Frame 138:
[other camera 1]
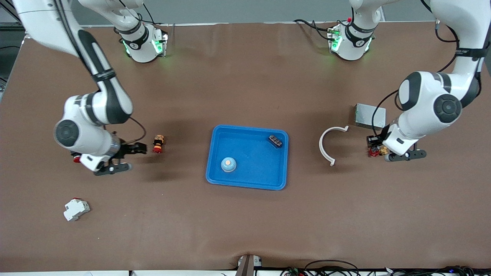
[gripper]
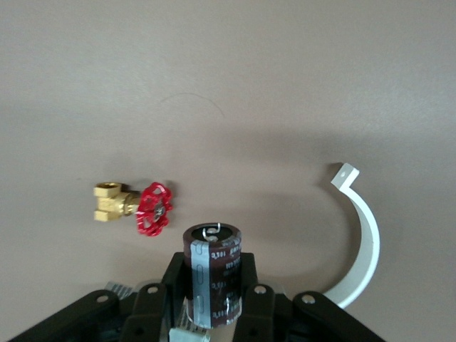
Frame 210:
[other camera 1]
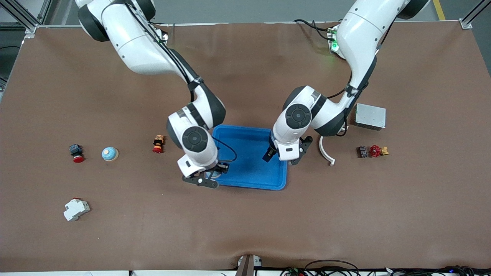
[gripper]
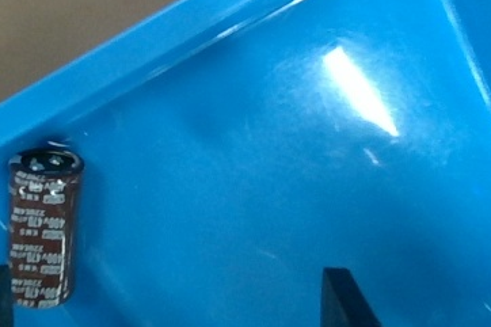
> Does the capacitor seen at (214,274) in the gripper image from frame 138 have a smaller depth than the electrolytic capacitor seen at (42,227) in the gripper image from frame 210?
yes
